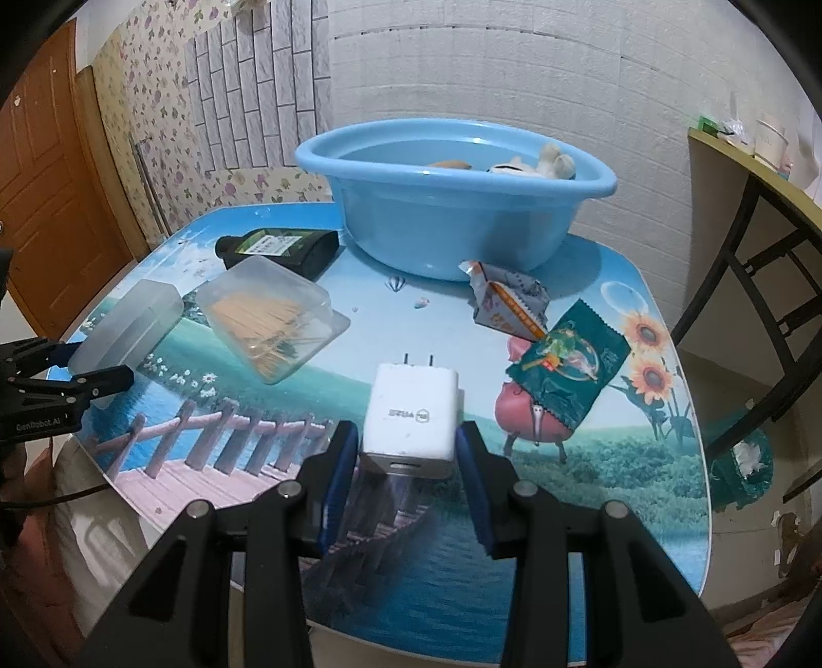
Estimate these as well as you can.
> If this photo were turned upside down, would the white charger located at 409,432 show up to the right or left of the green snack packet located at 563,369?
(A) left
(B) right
(B)
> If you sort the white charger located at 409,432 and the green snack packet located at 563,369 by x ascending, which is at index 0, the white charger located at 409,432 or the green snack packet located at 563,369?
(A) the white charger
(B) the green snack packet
(A)
